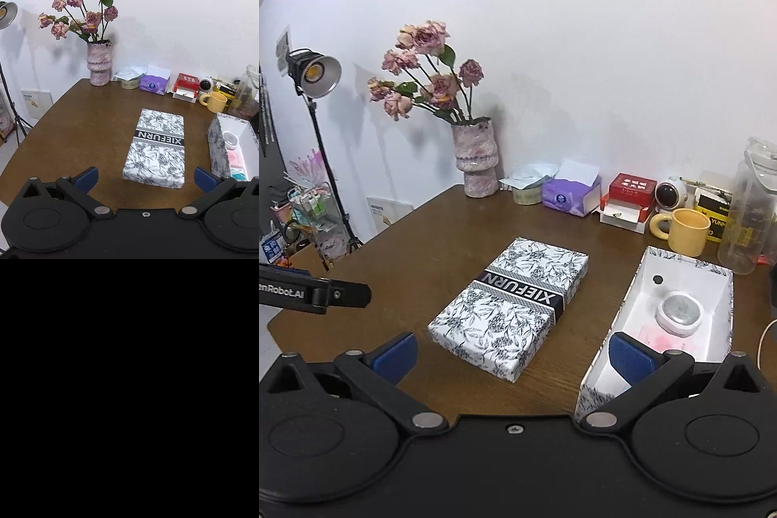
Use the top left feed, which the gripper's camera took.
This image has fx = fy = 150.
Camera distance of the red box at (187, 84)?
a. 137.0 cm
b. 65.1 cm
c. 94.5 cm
b.
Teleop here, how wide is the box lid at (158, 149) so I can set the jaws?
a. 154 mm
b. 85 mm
a.
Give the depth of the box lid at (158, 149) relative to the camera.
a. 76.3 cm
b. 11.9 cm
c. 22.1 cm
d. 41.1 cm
d.
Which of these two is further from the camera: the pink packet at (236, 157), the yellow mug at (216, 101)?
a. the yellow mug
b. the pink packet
a.
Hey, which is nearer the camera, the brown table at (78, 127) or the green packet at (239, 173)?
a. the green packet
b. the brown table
a.
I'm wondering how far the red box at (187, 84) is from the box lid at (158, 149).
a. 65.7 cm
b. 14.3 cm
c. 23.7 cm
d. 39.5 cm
d.
